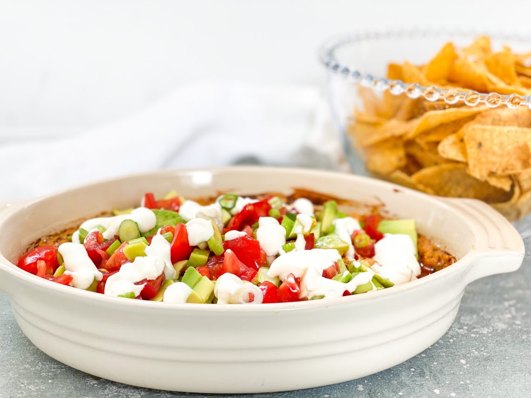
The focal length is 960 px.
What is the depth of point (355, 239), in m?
0.523
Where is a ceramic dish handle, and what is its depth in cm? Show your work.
Pixel: (489, 239)
Edges: (466, 199), (507, 271)
Span in pixels = √((507 − 466)² + (271 − 199)²) = 83 px
Physical span ≈ 4.1 cm
Depth = focal length × physical span ÷ span in pixels = 960 × 4.1 ÷ 83 = 47.4 cm
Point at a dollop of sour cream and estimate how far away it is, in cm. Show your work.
Pixel: (315, 272)
Edges: (272, 262), (370, 280)
Span in pixels = √((370 − 272)² + (280 − 262)²) = 100 px
Physical span ≈ 4.7 cm
Depth = focal length × physical span ÷ span in pixels = 960 × 4.7 ÷ 100 = 45.1 cm
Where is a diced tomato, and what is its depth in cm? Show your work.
Pixel: (249, 215)
Edges: (226, 228), (268, 203)
Span in pixels = √((268 − 226)² + (228 − 203)²) = 49 px
Physical span ≈ 2.7 cm
Depth = focal length × physical span ÷ span in pixels = 960 × 2.7 ÷ 49 = 52.9 cm
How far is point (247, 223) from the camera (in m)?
0.522
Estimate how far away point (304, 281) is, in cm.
44.3
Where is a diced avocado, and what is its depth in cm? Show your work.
Pixel: (369, 268)
Edges: (350, 262), (393, 285)
Span in pixels = √((393 − 350)² + (285 − 262)²) = 49 px
Physical span ≈ 2.4 cm
Depth = focal length × physical span ÷ span in pixels = 960 × 2.4 ÷ 49 = 47.0 cm
